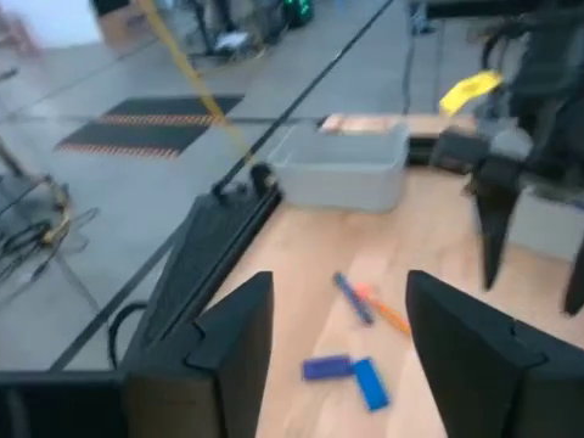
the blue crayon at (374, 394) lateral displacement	Right: 53 mm
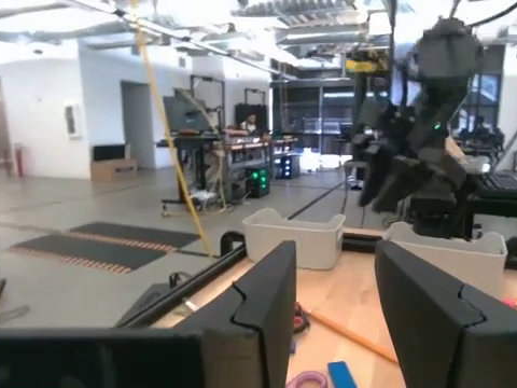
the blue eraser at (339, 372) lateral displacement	Right: 27 mm
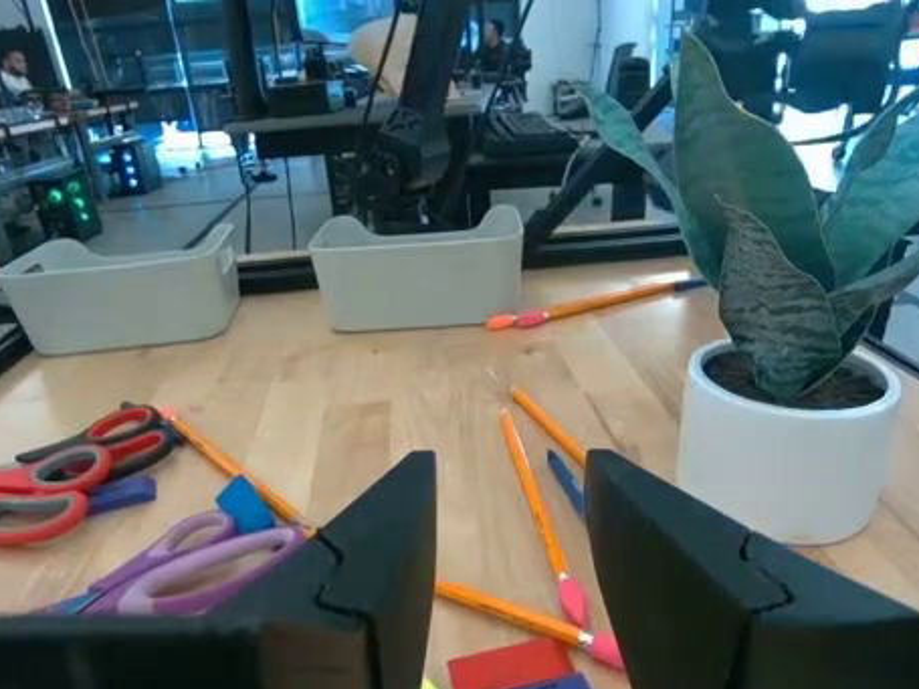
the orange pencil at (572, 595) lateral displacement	Right: 42 mm
